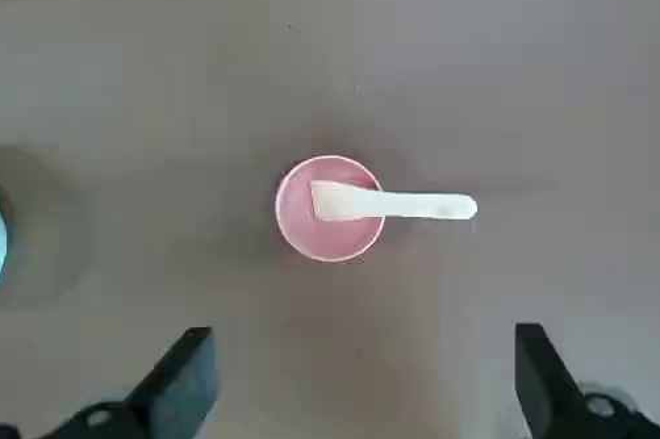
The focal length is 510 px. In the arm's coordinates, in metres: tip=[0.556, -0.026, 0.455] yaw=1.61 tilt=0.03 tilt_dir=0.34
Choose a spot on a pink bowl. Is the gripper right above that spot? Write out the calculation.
Pink bowl: pixel (320, 241)
Going straight down, the gripper lands at: (388, 142)
Error right in the image ≈ -0.079 m
Error up in the image ≈ -0.108 m
Image right, in the arm's axes = (cos(yaw), sin(yaw)) = (cos(1.61), sin(1.61)) = (-0.039, 0.999)
Image up, in the arm's axes = (-sin(yaw), cos(yaw)) = (-0.999, -0.039)
Move = error right × image right + error up × image up = -0.079 × (-0.039, 0.999) + (-0.108) × (-0.999, -0.039) = (0.111, -0.075) m
New position = tip + move = (0.556, -0.026) + (0.111, -0.075) = (0.667, -0.101) m
Distance to move = √(0.111² + (-0.075)²) = 0.134 m
Lined up (within 0.02 m)? 0.134 ≥ 0.02, so no
